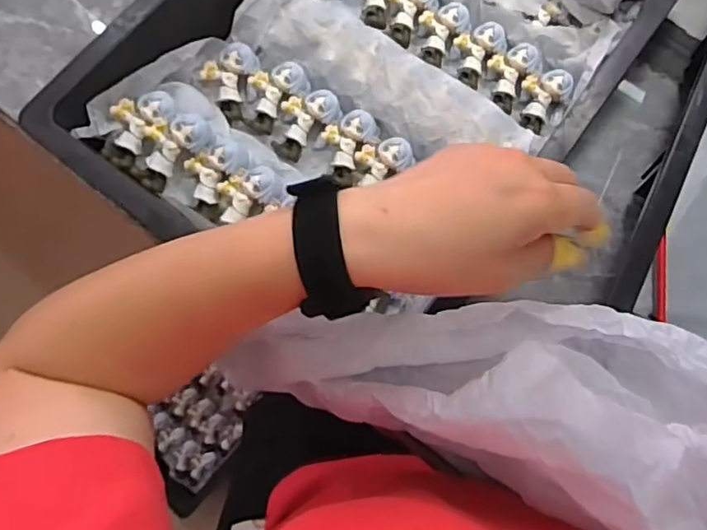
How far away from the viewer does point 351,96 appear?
1.534 feet

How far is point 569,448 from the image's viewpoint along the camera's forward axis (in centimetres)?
26.6

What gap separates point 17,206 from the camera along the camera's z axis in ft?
5.054

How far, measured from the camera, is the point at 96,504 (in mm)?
259

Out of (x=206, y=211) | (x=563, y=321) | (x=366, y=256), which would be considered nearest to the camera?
(x=366, y=256)

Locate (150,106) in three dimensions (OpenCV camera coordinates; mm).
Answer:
(-144, -116, 442)

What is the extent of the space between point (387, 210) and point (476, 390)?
105 mm

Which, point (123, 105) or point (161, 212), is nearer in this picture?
point (161, 212)

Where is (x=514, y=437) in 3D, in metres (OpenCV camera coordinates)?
(0.076, 0.079, 0.275)

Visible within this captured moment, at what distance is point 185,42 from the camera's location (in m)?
0.463

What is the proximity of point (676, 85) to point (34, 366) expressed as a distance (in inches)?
19.56

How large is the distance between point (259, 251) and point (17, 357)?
13.0 centimetres

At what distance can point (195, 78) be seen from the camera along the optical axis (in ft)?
1.568

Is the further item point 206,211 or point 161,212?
point 206,211

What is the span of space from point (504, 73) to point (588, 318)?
0.241m

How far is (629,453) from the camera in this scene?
262mm

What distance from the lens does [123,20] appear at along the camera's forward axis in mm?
428

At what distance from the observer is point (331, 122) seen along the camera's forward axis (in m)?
0.469

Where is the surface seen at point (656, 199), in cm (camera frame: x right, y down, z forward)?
(20.1, -4.4, 36.8)

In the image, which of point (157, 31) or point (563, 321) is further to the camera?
point (157, 31)

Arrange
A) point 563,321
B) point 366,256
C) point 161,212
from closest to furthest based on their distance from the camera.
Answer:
point 366,256 < point 563,321 < point 161,212

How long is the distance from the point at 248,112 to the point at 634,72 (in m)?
0.331

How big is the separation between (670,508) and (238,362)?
0.259 meters
